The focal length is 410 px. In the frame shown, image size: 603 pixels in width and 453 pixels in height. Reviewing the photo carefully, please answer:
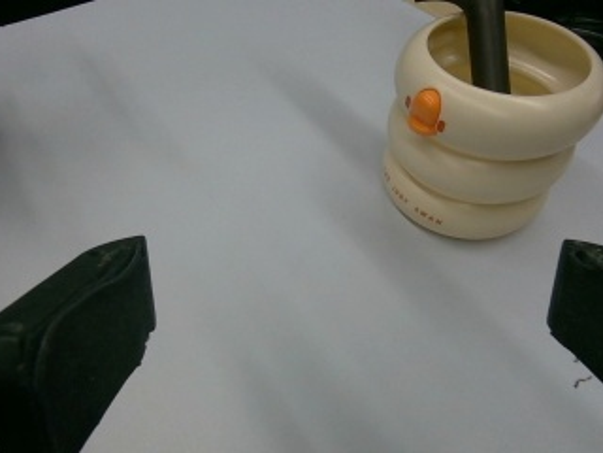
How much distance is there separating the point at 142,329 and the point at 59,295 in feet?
0.061

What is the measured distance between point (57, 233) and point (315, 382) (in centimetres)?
19.1

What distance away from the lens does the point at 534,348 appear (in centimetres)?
20.6

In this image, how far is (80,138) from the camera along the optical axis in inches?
12.73

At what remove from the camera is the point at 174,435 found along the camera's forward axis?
0.630 feet

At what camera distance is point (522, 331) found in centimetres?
21.2

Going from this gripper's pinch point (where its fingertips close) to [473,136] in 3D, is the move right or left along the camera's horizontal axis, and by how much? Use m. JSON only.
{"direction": "right", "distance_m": 0.066}

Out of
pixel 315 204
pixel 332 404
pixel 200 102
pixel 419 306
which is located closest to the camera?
pixel 332 404

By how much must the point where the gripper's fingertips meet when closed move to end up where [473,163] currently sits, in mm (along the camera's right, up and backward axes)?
(72, 37, -86)

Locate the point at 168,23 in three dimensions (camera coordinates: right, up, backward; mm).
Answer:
(-137, 211, -428)

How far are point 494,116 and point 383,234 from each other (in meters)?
0.101

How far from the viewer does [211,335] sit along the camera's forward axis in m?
0.221

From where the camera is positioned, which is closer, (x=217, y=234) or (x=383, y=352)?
(x=383, y=352)

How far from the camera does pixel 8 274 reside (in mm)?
251

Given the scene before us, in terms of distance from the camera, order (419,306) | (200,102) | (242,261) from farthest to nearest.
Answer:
(200,102)
(242,261)
(419,306)

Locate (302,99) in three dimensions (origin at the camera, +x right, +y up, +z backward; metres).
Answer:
(0.001, 0.107, -0.343)

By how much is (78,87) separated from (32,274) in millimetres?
193

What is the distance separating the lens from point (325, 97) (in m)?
0.343

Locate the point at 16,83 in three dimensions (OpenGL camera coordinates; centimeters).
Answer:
(-25.4, 12.7, -37.2)

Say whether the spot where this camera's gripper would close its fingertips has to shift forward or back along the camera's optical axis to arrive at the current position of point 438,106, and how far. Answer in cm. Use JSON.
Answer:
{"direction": "forward", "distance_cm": 7.3}

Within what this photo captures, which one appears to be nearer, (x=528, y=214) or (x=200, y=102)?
(x=528, y=214)

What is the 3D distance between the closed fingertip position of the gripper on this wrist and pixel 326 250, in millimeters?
138

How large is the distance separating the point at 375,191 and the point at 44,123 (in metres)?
0.272

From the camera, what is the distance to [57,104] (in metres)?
0.351

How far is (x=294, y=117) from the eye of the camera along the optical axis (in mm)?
327

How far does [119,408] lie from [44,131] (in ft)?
0.787

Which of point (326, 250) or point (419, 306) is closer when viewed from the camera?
point (419, 306)
